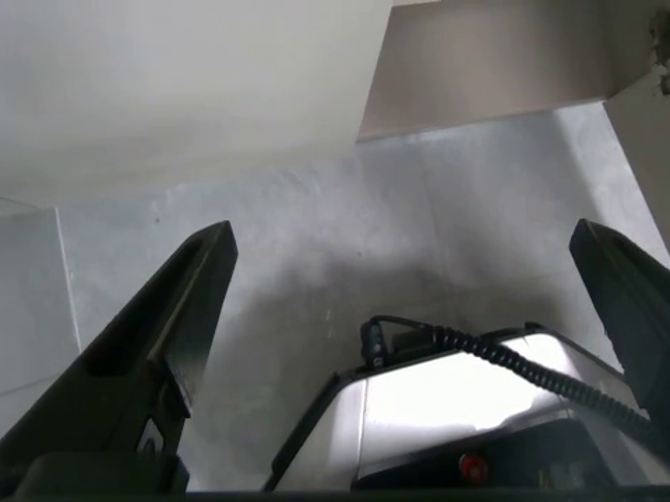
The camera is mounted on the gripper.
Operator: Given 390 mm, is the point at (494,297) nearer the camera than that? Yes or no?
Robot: No.
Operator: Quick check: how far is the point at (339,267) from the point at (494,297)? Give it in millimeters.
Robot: 255
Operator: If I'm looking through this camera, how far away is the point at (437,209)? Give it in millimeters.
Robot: 701
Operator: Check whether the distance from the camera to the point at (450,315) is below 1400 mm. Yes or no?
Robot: Yes.
